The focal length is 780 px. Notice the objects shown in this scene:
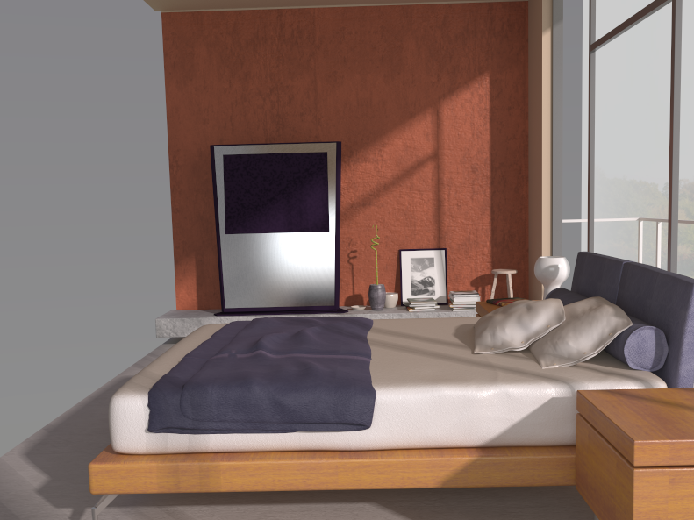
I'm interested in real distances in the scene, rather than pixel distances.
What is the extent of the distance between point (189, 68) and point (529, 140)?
10.9ft

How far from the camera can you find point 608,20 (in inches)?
928

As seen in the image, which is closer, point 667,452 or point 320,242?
point 667,452

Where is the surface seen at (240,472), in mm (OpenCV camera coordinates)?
(-411, 822, 2985)

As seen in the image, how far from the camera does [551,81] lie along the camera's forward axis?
6.93 m

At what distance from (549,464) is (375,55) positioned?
17.5 ft

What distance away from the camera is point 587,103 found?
2416 cm

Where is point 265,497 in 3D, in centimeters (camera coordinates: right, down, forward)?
(-36, 105, 341)

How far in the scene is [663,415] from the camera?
254 cm

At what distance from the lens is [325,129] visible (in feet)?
24.9

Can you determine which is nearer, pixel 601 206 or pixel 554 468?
pixel 554 468

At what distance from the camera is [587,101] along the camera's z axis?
24.2 m

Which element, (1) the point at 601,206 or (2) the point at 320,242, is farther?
(1) the point at 601,206

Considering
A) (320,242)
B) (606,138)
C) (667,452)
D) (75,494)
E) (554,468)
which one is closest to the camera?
(667,452)

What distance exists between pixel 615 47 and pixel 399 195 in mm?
18468

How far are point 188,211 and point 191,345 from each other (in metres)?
3.81

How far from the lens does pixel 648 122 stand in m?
23.0

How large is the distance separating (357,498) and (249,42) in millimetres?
5299

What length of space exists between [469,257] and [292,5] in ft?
9.66

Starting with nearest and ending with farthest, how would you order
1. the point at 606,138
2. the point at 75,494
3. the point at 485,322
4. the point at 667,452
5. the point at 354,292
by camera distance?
the point at 667,452 < the point at 75,494 < the point at 485,322 < the point at 354,292 < the point at 606,138

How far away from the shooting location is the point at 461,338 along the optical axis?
4025 mm

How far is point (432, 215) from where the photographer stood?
300 inches

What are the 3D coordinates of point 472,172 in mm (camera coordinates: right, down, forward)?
(1216, -849, 7575)
